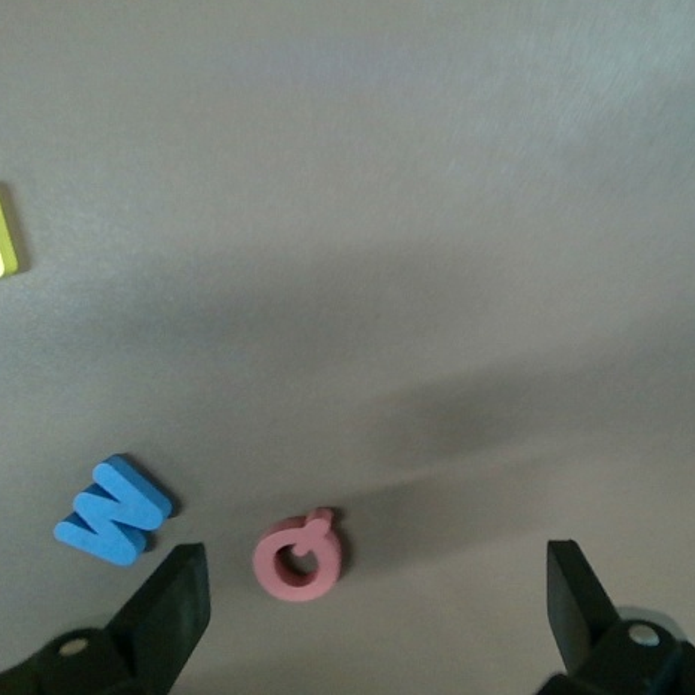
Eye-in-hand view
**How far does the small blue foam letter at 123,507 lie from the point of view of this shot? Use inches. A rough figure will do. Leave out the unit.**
8

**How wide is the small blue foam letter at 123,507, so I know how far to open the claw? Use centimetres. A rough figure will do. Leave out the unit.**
3

